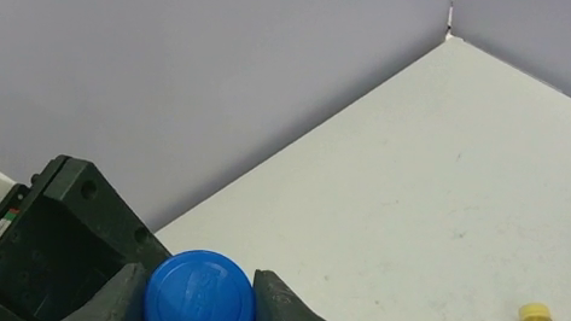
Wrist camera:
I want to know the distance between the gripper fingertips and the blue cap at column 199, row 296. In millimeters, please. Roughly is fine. 22 millimeters
